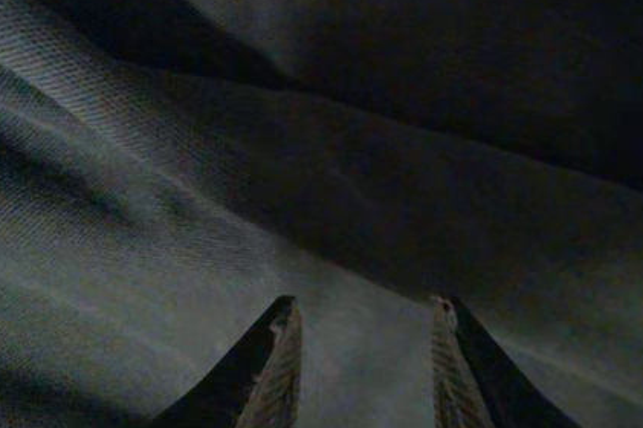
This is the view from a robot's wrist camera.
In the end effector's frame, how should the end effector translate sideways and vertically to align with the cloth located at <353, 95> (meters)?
left by 0.004 m, then up by 0.035 m
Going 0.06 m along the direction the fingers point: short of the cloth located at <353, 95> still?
no
